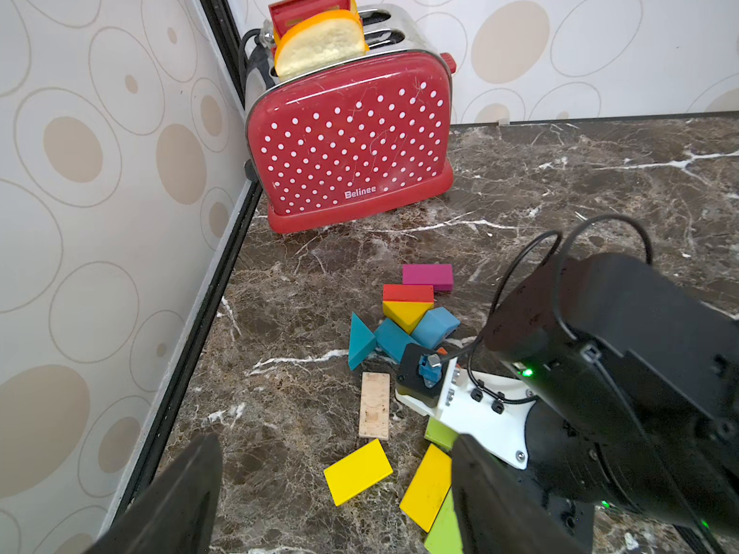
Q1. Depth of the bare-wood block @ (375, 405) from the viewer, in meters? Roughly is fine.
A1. 0.33 m.

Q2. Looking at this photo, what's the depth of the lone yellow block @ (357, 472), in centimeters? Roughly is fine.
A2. 30 cm.

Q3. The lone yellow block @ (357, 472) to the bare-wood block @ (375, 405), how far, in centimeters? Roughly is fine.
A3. 6 cm.

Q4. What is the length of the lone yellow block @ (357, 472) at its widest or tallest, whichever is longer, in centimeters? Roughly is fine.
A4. 6 cm.

